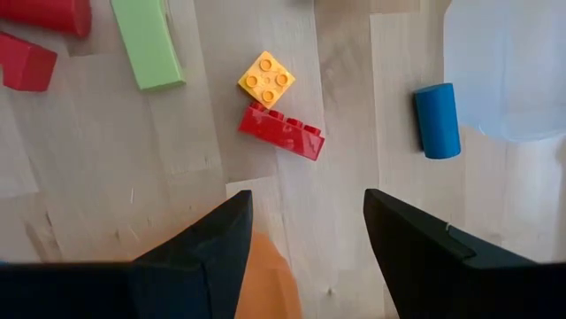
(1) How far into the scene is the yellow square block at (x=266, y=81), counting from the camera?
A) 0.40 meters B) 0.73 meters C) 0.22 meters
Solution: C
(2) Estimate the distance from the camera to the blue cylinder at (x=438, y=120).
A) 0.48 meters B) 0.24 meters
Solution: B
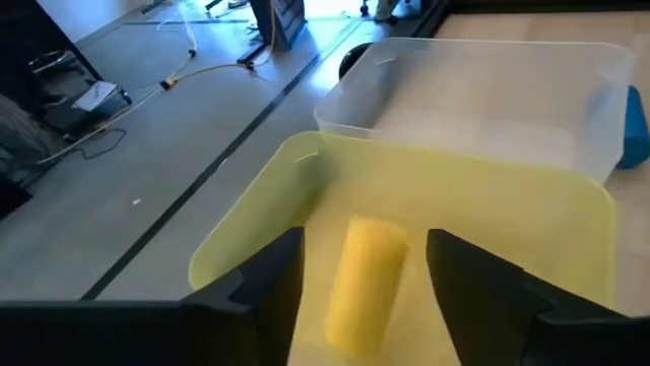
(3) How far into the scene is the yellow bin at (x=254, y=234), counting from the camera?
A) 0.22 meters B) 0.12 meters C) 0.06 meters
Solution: A
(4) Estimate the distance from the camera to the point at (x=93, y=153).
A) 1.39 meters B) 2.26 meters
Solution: B
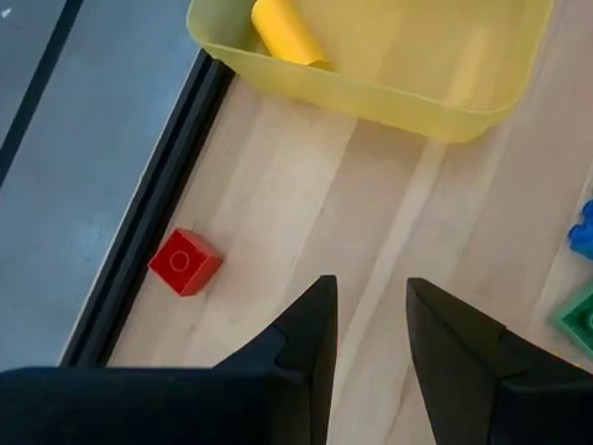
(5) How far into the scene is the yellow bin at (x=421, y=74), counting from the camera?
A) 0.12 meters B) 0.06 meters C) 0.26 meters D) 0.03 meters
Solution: C
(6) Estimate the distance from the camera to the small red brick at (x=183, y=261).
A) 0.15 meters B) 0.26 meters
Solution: B
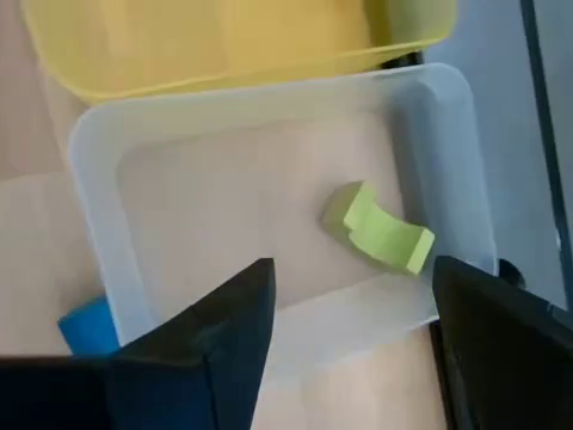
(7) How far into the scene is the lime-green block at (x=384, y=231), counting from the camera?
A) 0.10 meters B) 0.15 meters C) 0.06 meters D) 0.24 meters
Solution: D
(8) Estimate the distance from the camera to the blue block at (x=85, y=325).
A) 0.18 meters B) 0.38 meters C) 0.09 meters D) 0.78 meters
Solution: A
